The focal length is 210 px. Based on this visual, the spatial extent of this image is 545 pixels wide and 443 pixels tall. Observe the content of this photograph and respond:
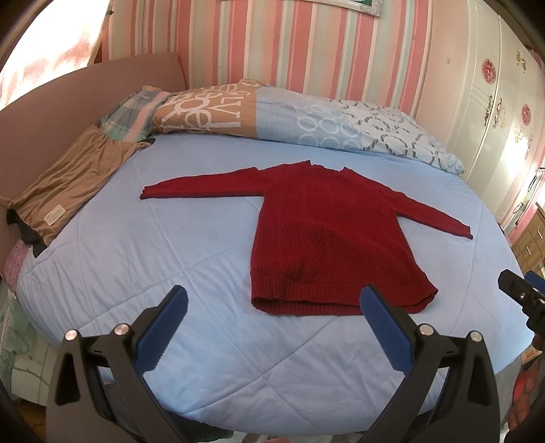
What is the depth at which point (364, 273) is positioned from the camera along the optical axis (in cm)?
40.6

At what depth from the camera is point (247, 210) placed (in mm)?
548

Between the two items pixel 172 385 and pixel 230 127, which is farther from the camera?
pixel 230 127

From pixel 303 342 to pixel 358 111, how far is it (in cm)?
119.2

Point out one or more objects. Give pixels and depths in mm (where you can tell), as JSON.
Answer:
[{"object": "dark red knitted sweater", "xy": [324, 231], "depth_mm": 488}, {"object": "light blue quilt", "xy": [170, 245], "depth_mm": 436}, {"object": "patterned duvet roll", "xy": [273, 116], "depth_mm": 864}, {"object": "pink headboard", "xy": [68, 102]}]

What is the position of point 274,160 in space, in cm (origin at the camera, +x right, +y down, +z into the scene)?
(0.5, -23.8, 76.8)

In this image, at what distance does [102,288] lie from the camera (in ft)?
1.07

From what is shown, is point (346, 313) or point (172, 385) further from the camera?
point (346, 313)

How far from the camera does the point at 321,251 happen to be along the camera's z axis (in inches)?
17.69

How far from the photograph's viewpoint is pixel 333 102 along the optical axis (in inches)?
43.24

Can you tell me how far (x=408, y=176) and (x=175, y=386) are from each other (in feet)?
3.48

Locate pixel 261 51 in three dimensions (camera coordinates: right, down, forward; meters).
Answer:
(-0.091, -1.446, 1.318)

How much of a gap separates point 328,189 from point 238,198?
0.916 ft

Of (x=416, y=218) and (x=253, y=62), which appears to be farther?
(x=253, y=62)

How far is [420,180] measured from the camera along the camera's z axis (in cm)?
77.5

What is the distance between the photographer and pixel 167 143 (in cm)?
86.7

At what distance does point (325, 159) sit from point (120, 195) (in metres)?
0.78

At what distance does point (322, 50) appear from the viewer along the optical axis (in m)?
1.26
